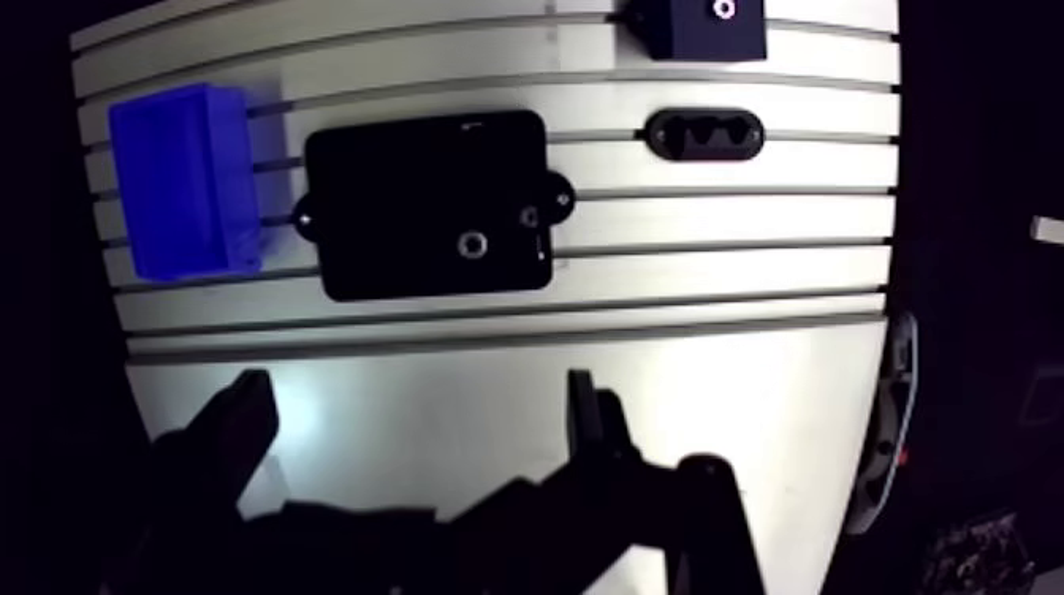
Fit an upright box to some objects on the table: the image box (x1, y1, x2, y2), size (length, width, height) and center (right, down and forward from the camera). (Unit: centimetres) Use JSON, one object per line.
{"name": "black oval holder", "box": [640, 108, 766, 161], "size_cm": [10.4, 4.2, 3.4], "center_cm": [14.5, -13.4, 47.5]}
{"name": "blue plastic bin", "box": [109, 84, 261, 282], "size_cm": [16.6, 11.0, 7.4], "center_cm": [-29.1, -10.1, 45.5]}
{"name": "black oval holder", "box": [293, 111, 576, 301], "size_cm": [23.2, 15.0, 1.6], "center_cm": [-8.6, -7.4, 49.9]}

